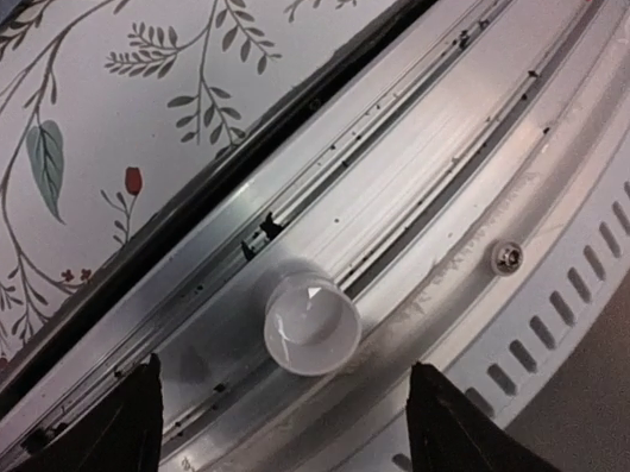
- Wrist camera up/down from the gripper's centerline toward the silver-grey rail: Up
- fingertip offset to the milky white cap: Right 0.3 inches / up 0.0 inches / forward 0.9 inches
- the silver-grey rail L/R of the fingertips: Right
- axial distance tip to the silver-grey rail: 2.1 inches
